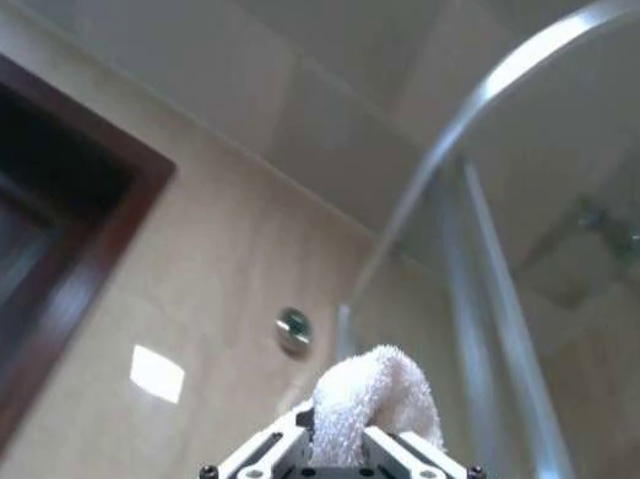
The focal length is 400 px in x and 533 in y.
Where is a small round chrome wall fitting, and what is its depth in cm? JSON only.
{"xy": [294, 328], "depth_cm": 93.5}
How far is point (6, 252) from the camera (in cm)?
83.8
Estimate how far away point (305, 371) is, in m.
0.914
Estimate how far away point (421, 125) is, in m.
1.117
